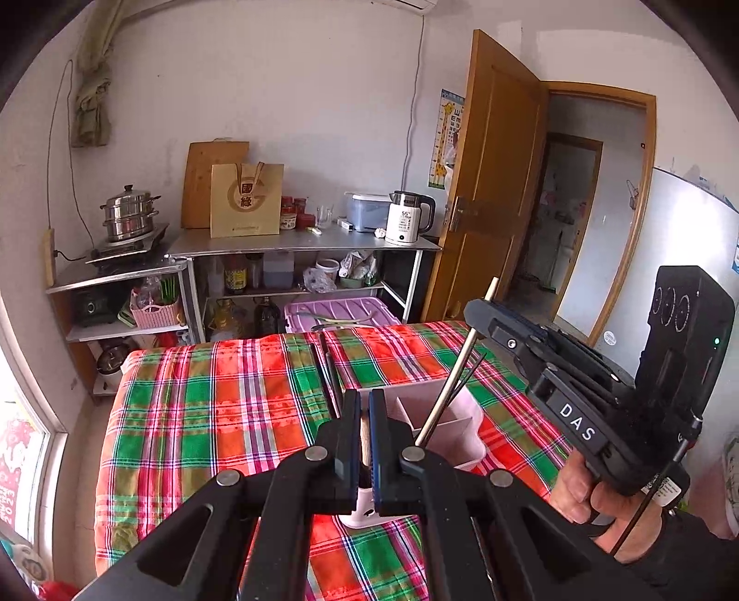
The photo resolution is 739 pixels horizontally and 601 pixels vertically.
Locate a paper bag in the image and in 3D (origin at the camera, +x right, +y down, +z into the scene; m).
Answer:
(246, 200), at (-0.496, -0.510, 1.029)

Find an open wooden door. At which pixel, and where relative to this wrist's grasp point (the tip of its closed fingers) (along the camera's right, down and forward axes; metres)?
(489,184), offset (0.649, -0.767, 1.139)

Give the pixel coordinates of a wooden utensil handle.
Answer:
(364, 438)

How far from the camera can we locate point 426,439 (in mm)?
225

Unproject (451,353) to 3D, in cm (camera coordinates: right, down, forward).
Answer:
(18.4, 6.4, 59.4)

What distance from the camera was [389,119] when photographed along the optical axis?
1.29 meters

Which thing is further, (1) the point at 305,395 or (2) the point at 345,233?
(2) the point at 345,233

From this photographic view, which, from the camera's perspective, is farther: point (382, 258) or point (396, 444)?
point (382, 258)

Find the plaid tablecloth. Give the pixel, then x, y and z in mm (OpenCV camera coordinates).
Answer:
[208,416], at (-236, 138, 361)

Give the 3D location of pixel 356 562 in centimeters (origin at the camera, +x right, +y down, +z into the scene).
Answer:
(-1.0, 25.7, 22.6)

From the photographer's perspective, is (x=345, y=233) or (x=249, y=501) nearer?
(x=249, y=501)

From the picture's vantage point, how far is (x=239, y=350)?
19.47 inches

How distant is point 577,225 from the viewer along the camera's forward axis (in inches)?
113.27

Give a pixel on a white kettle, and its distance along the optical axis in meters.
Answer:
[409,217], 1.165 meters

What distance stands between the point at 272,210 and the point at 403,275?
735mm

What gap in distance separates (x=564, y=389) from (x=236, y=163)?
3.988 ft

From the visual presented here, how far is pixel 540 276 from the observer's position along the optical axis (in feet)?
11.06

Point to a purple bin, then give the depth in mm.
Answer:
(339, 312), 1439 mm

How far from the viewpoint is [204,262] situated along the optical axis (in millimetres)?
1167

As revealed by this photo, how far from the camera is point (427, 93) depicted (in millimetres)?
1253

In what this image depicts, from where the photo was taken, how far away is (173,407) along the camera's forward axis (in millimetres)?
356

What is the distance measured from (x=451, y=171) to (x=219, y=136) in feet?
3.90

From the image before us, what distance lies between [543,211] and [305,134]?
10.153 ft
